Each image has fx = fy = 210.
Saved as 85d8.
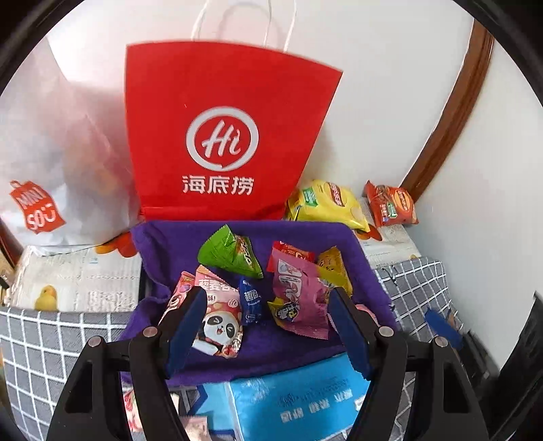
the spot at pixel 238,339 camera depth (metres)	0.202
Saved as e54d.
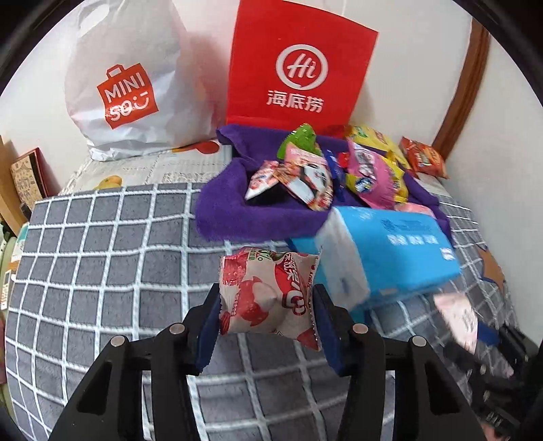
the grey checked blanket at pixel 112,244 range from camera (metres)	0.173
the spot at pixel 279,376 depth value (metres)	0.130
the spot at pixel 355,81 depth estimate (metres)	0.266
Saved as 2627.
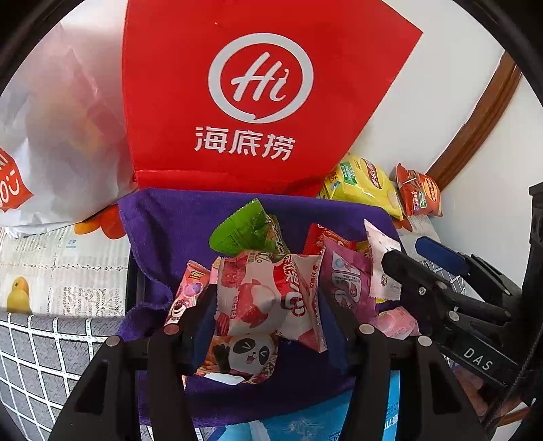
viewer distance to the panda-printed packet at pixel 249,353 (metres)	0.122
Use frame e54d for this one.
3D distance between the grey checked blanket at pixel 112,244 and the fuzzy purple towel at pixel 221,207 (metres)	0.125
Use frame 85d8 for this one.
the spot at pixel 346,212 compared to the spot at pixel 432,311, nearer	spot at pixel 432,311
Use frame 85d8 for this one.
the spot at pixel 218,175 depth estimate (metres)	0.256
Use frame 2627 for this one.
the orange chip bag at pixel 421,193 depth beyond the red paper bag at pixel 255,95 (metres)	0.234
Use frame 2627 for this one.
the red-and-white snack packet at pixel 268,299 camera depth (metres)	0.095
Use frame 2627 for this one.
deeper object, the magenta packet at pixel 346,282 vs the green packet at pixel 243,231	green packet
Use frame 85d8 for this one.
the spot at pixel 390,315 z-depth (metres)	0.253
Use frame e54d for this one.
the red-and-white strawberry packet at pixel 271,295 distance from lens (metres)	0.100
